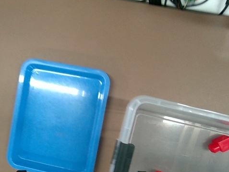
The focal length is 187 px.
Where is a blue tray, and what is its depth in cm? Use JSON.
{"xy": [58, 124], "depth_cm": 56.9}
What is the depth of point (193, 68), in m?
0.528
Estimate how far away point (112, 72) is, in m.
0.549
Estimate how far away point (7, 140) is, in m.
0.588
